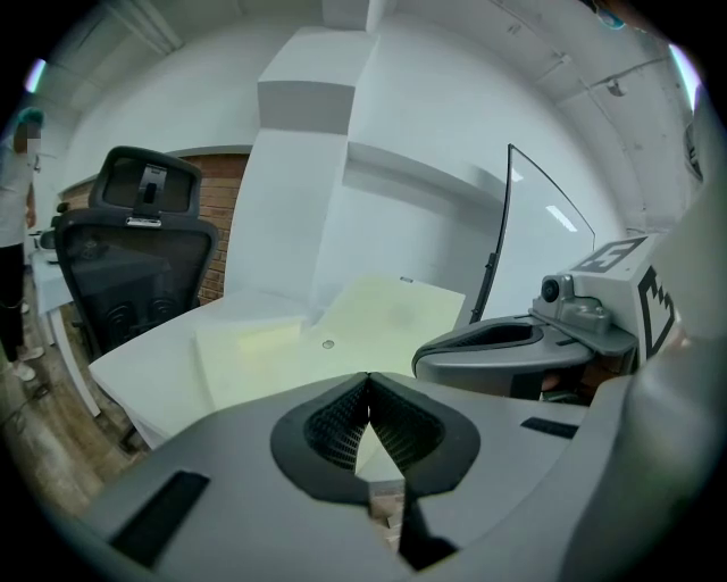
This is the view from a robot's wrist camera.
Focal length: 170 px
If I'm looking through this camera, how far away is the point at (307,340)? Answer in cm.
40 cm
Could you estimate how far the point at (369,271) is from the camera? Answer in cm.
87 cm
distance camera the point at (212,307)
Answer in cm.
41 cm
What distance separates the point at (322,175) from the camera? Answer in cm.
60 cm
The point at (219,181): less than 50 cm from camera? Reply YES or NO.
NO
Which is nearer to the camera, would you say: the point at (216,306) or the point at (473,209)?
The point at (216,306)
